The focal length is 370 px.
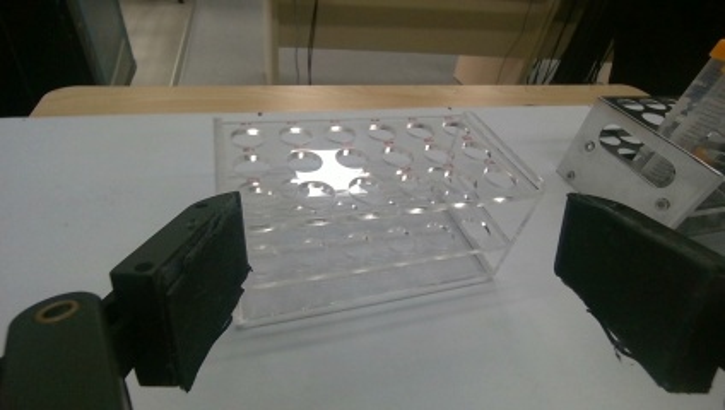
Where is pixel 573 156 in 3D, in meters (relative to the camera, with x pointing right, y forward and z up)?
(0.180, 0.315, 0.042)

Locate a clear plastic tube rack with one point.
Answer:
[377, 197]

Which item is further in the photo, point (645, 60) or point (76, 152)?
point (645, 60)

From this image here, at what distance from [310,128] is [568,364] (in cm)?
18.5

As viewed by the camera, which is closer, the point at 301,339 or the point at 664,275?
the point at 664,275

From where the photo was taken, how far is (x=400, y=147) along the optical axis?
0.197 m

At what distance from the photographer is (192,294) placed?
6.8 cm

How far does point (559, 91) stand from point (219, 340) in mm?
560

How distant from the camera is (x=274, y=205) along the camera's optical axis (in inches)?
5.97

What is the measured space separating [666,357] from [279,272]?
5.46 inches

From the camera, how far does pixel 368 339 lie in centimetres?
18.9

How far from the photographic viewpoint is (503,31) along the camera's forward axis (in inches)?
61.47

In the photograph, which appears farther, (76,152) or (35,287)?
(76,152)

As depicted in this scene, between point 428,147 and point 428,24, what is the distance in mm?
1477

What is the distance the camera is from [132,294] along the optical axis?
5.9cm

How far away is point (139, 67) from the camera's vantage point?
1887 millimetres

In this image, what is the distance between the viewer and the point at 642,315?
0.243 ft

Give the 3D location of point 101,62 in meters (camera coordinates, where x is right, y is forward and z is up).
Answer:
(-0.894, 1.265, 0.491)
